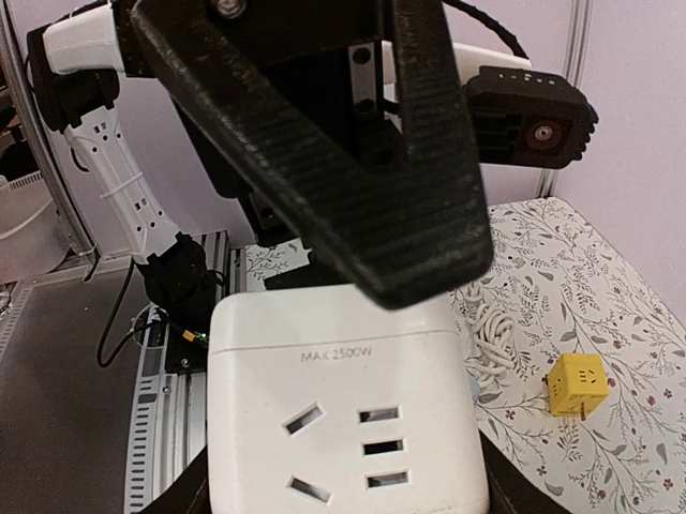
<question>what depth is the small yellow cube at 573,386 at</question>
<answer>13.6 inches</answer>
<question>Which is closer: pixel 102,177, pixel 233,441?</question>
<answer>pixel 233,441</answer>
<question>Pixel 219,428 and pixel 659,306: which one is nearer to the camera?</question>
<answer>pixel 219,428</answer>
